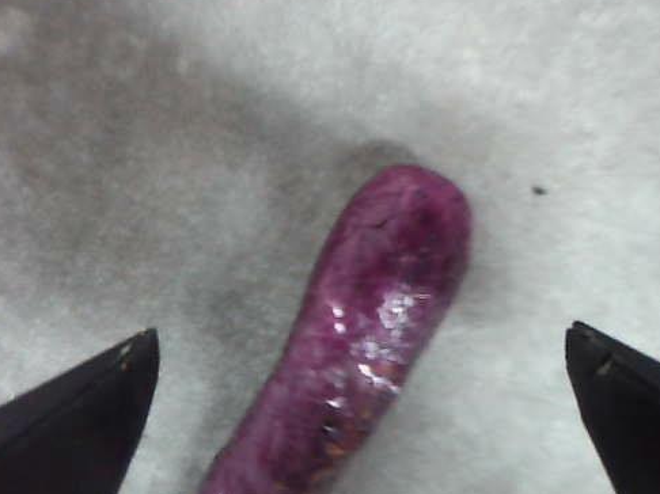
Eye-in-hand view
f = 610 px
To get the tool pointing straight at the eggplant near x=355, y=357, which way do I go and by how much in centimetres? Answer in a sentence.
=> The alignment correction needed for the eggplant near x=355, y=357 in the gripper frame is 0.2 centimeters left and 1.8 centimeters down.
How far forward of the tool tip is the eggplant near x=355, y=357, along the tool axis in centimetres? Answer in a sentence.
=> The gripper's remaining advance to be level with the eggplant near x=355, y=357 is 2.3 centimeters.
